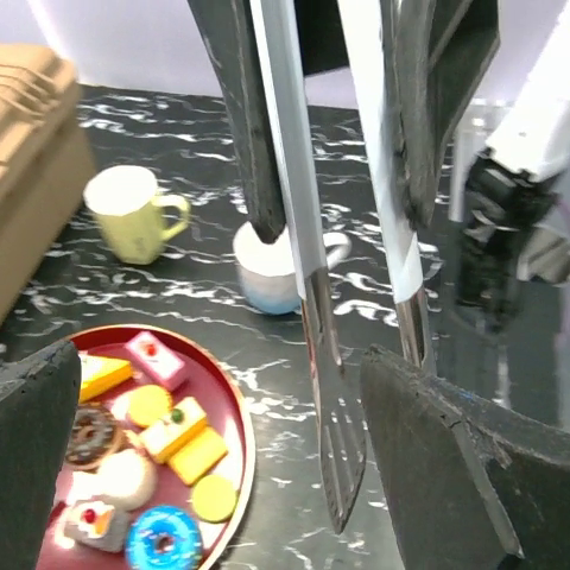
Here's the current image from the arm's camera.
Prompt: Looking at a see-through print of this image from behind, is the chocolate donut at (96, 434) to the left or right of the white mug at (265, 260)?
Response: Right.

Prompt: Would it be a mistake to describe the white mug as being to the left of the blue donut at (163, 539) in this photo?
Response: Yes.

